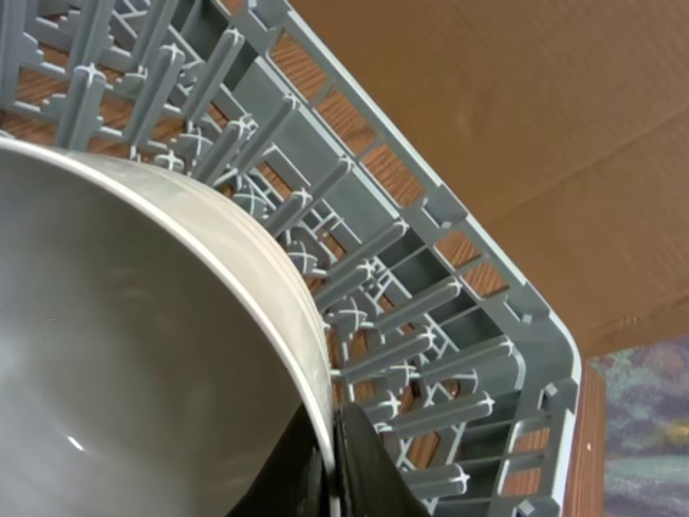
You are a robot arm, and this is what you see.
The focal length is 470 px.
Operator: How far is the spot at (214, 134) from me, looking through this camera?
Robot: 33.7 cm
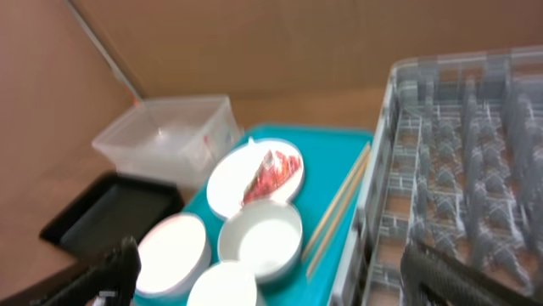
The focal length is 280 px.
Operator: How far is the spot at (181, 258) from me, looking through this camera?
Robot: 42.6 cm
